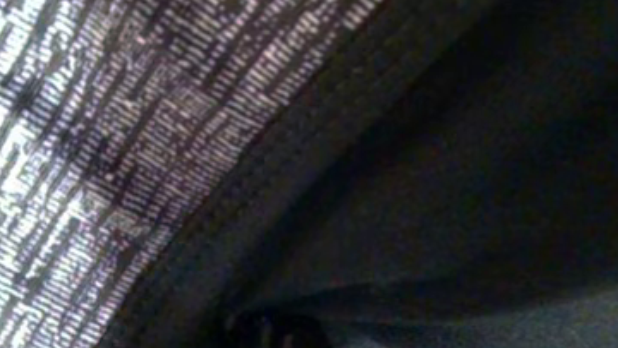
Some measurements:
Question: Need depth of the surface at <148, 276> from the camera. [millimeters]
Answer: ~91 mm

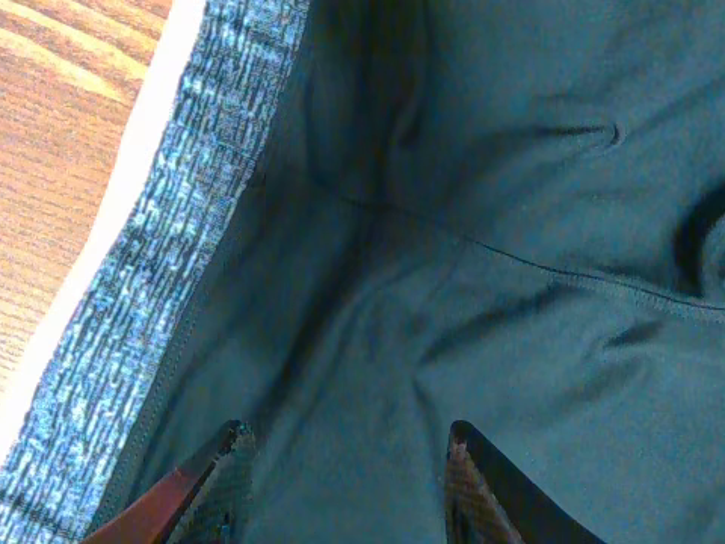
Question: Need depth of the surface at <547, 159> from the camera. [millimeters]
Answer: ~216 mm

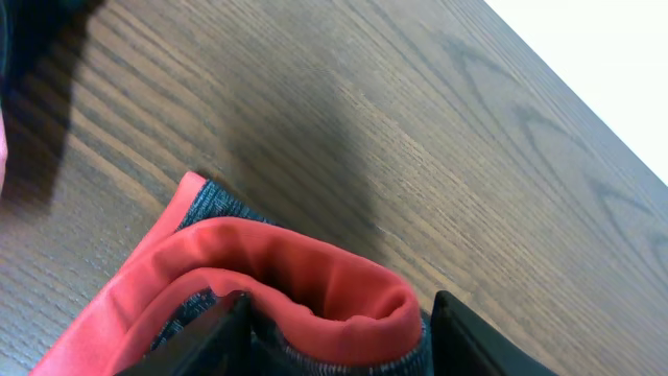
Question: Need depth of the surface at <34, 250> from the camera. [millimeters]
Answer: ~132 mm

